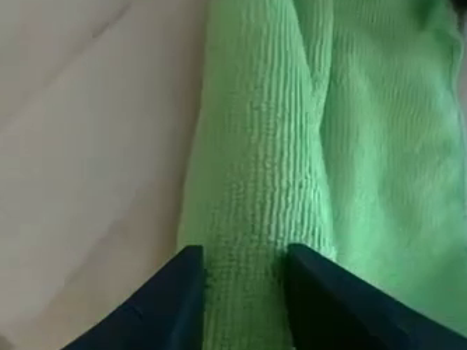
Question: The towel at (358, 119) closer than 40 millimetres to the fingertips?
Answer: No.

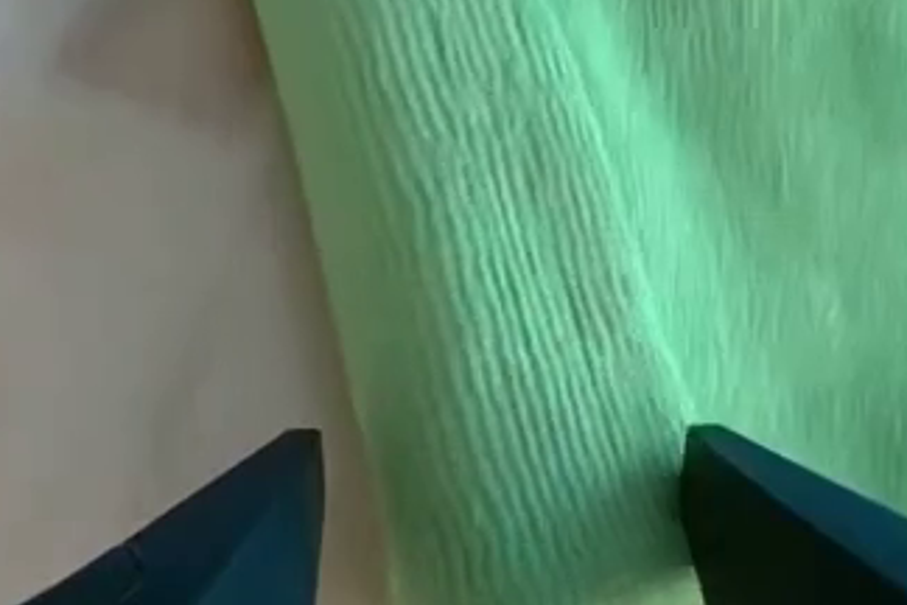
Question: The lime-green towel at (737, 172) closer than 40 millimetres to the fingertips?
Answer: No.

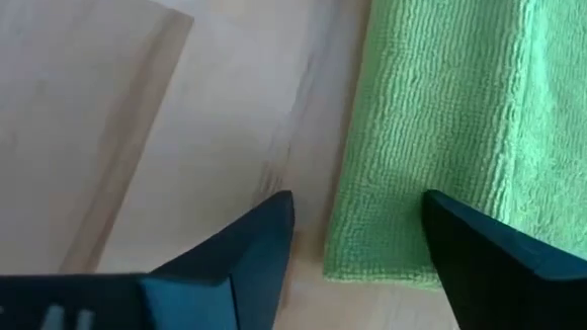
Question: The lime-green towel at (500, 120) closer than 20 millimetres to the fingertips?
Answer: No.

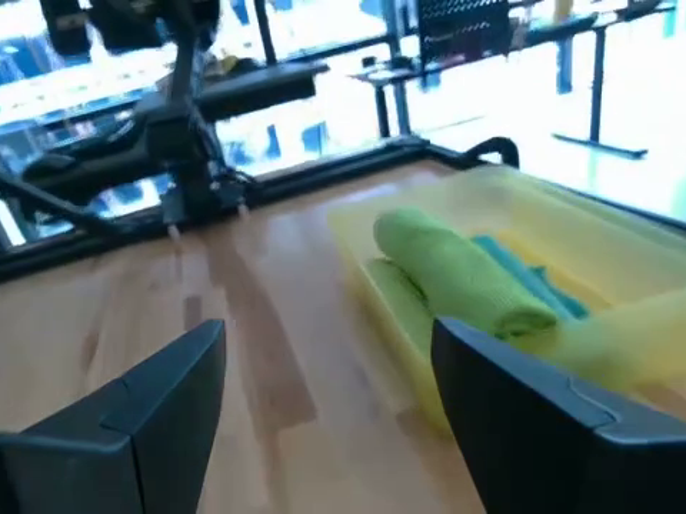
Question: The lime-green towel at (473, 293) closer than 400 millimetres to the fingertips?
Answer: Yes.

